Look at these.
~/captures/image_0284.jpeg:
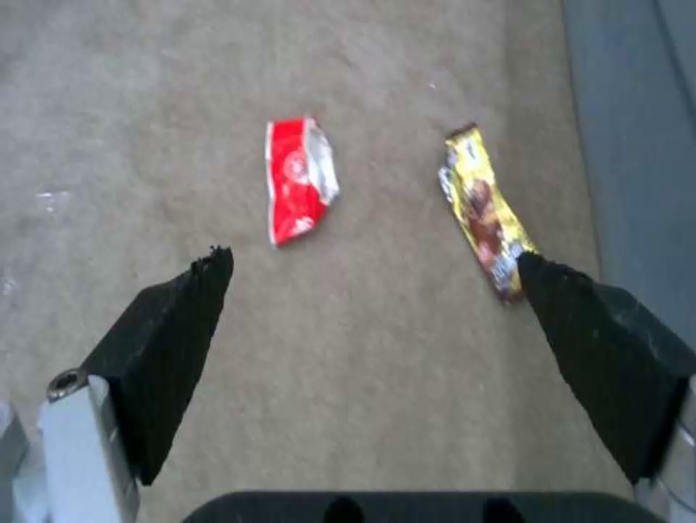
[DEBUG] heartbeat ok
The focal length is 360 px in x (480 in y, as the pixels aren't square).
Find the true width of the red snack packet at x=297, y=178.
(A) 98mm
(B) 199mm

(A)

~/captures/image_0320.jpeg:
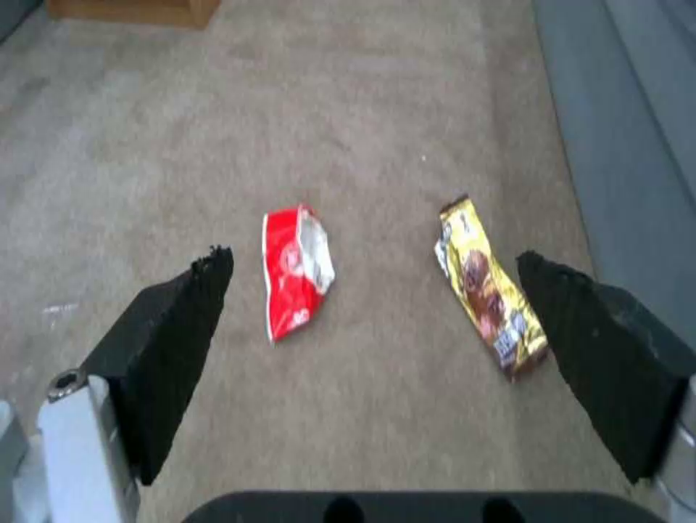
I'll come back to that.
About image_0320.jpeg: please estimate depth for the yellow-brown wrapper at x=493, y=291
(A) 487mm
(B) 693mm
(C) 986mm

(A)

